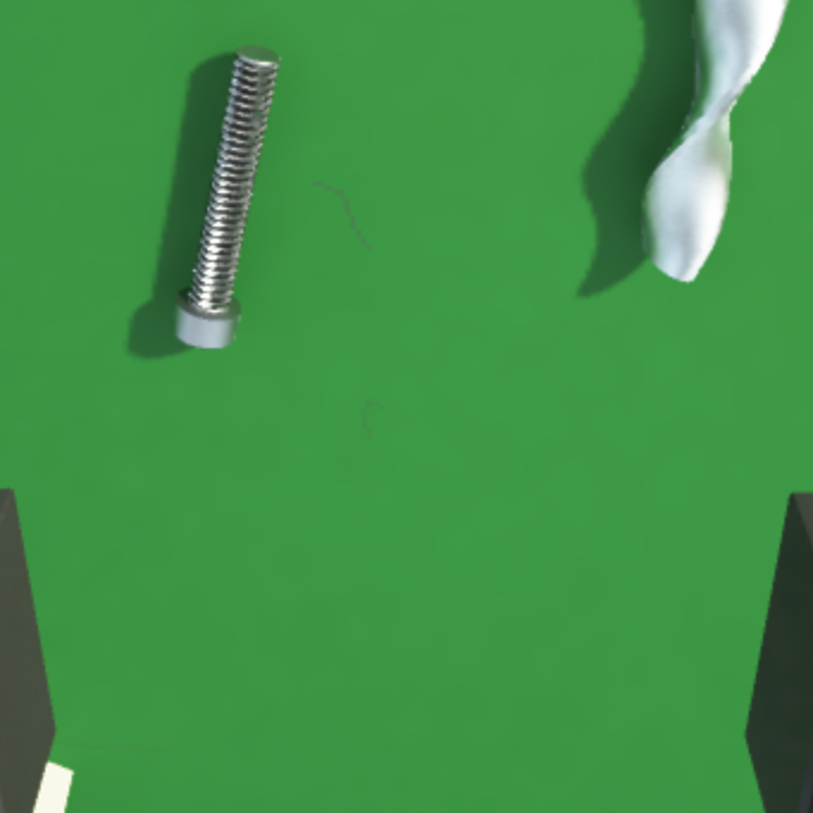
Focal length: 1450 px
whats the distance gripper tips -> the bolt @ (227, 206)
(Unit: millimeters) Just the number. 99
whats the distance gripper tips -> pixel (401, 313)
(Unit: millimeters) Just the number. 108
